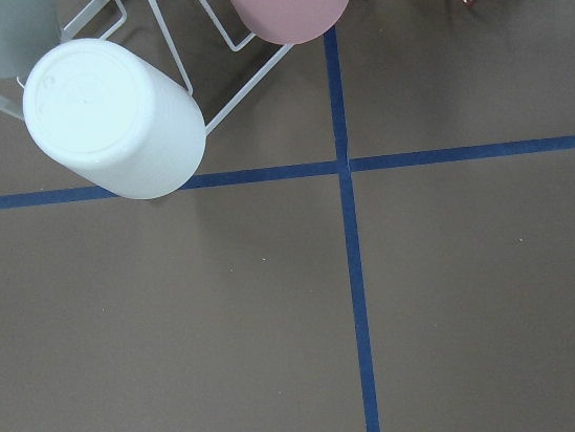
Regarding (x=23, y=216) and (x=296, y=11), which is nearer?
(x=296, y=11)

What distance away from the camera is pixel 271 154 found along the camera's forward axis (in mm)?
366

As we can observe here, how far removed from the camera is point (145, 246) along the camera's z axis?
36.4 centimetres

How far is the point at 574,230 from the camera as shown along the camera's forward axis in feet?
1.188

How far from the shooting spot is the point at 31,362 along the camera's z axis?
361 mm

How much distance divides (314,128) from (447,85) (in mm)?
105

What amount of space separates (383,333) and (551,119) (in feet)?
0.670

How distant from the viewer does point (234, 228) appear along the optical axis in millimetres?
364

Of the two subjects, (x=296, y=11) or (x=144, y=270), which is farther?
(x=144, y=270)

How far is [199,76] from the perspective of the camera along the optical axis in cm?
36.8

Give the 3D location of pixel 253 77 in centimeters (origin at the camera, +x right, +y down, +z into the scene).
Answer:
(-2.5, -10.2, 35.7)

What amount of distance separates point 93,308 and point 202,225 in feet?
0.333

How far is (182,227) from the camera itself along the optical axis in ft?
1.195

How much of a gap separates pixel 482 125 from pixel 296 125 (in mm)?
139

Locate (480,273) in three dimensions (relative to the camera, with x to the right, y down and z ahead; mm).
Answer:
(143, 42, 361)

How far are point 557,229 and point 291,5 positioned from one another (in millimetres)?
253

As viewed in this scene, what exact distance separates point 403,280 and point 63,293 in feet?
0.832

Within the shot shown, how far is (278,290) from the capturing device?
362 millimetres

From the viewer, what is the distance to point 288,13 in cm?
27.5

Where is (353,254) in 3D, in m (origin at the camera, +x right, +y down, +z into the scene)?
(0.049, 0.028, 0.363)

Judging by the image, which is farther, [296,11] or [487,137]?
[487,137]
